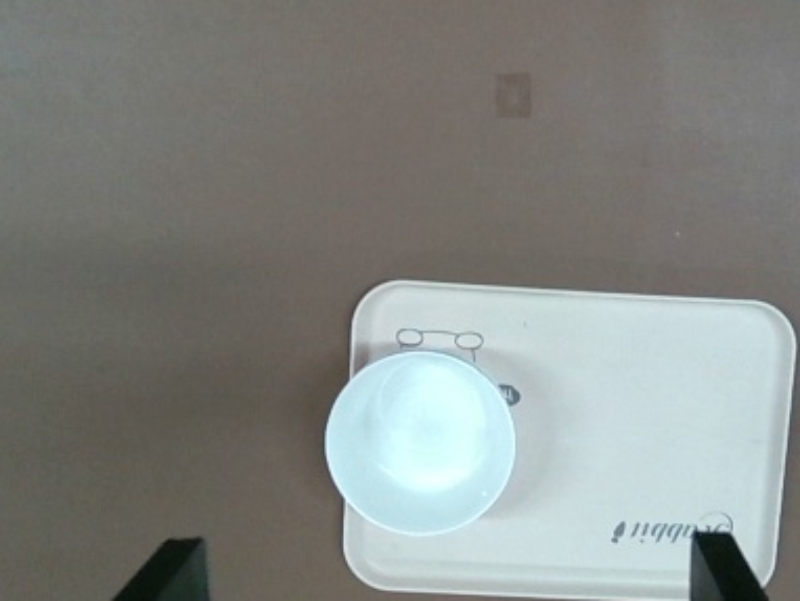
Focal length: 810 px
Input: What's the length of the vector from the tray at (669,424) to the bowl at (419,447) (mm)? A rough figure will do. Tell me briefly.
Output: Best guess: 175mm.
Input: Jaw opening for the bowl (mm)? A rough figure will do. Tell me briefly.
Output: Maybe 119mm.
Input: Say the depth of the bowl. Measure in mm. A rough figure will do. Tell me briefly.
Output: It's about 552mm away.
